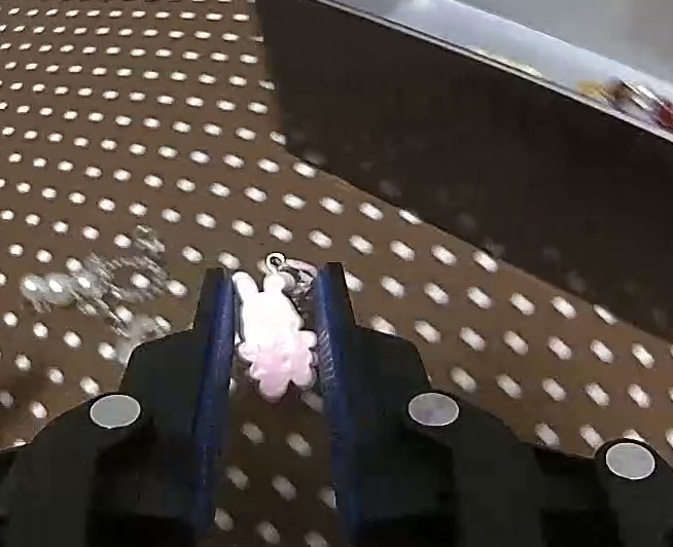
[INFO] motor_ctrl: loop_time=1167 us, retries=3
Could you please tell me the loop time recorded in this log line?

The recorded loop time is 1167 us.

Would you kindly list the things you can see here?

A pink and white charm, gripper jaws, clear shiny trinkets, a dotted brown surface, and a dark-sided container.

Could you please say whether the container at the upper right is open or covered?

It looks open at the top.

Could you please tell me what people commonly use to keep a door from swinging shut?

A doorstop.

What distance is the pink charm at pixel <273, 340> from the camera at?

5.0 inches

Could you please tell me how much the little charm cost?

Sorry, the photo can't show that.

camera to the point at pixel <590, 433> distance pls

5.9 inches

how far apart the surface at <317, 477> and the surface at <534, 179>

3.4 inches

